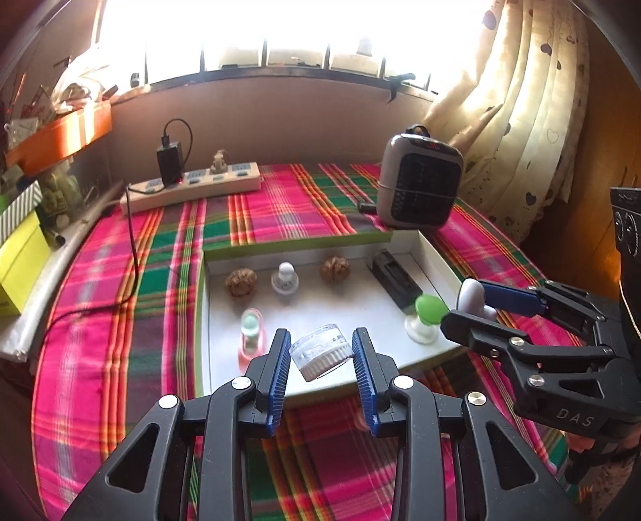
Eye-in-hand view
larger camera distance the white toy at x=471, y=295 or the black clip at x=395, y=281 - The black clip
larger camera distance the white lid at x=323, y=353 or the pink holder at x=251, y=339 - The pink holder
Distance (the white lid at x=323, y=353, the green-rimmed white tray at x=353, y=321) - 11.8 cm
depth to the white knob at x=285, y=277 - 21.8 cm
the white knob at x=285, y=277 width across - 2.4 cm
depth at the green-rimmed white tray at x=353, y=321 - 21.7 cm
